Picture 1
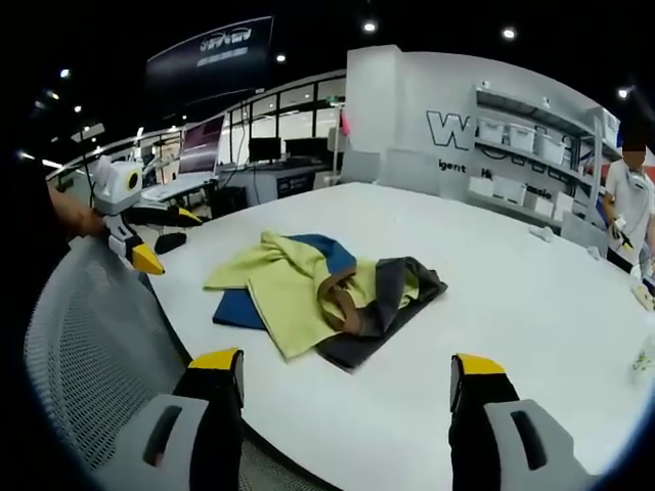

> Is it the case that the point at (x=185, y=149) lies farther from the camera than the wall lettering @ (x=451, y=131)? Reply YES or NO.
NO.
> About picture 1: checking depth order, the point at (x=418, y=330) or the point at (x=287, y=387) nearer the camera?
The point at (x=287, y=387) is closer.
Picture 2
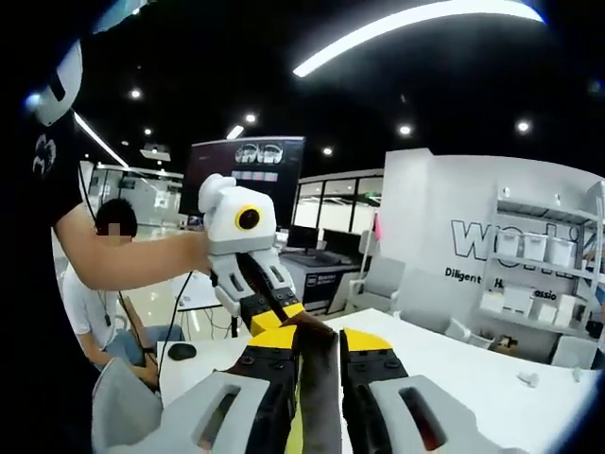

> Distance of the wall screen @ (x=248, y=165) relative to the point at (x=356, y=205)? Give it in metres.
It comes to 3.585 m.
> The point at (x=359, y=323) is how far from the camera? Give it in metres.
Approximately 0.979 m.
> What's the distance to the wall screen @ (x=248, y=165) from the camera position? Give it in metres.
Close to 0.712 m.
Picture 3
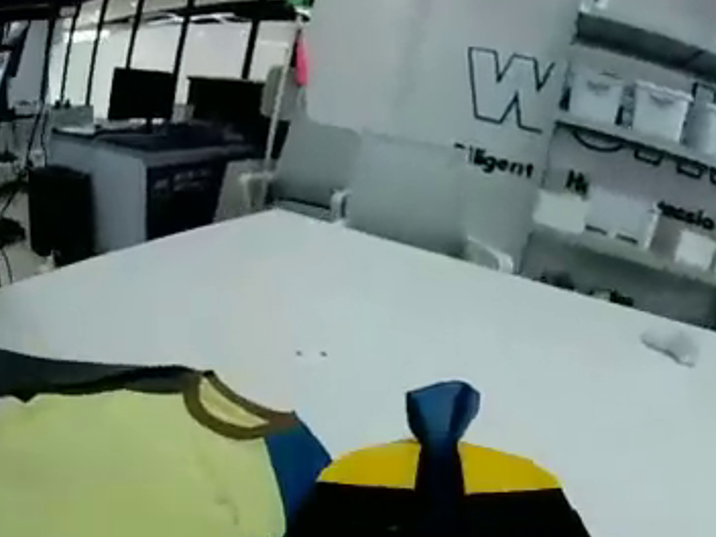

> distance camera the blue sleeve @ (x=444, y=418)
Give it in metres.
Its depth is about 0.112 m.
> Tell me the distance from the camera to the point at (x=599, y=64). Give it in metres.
Around 2.050 m.
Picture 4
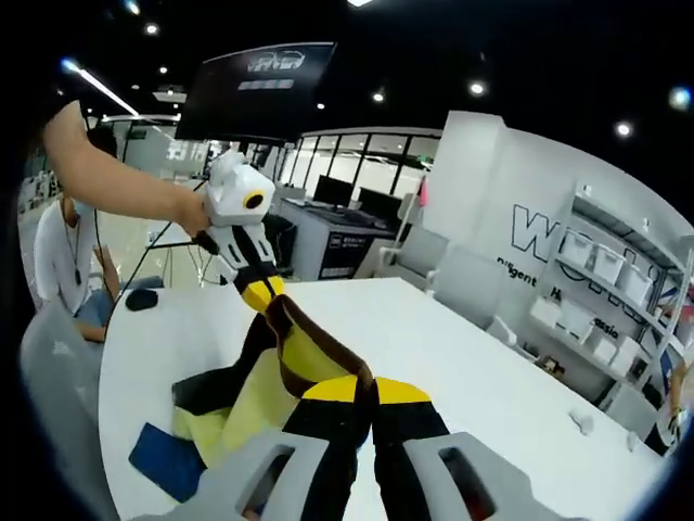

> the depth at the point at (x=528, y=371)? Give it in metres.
0.615 m or so.
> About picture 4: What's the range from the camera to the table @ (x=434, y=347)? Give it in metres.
Roughly 0.644 m from the viewpoint.
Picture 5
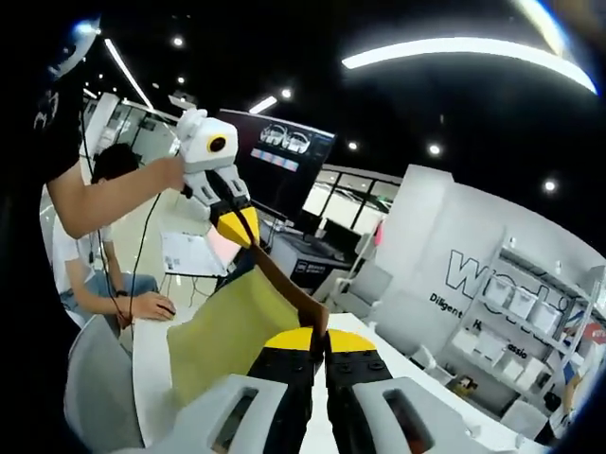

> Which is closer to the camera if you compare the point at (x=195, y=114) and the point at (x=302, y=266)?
The point at (x=195, y=114).
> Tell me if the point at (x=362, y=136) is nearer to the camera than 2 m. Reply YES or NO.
NO.
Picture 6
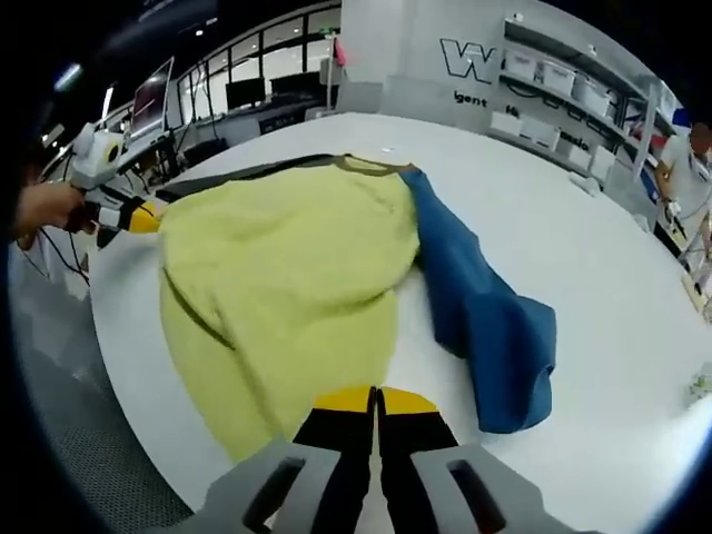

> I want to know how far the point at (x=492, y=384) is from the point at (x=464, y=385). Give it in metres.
They're about 0.026 m apart.
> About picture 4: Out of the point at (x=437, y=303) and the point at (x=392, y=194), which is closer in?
The point at (x=437, y=303) is the nearer one.
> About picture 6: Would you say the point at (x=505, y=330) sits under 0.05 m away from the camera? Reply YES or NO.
NO.
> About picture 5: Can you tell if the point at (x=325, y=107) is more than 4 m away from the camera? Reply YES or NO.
NO.
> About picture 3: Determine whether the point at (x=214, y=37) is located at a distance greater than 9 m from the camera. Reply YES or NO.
NO.
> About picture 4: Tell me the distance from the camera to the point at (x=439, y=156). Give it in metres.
Roughly 2.437 m from the viewpoint.
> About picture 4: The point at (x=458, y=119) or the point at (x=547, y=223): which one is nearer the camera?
The point at (x=547, y=223) is the nearer one.
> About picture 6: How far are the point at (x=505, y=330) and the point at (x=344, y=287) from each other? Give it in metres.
That's roughly 0.116 m.
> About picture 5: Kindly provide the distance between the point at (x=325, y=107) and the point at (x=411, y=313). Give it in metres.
Straight line: 3.212 m.
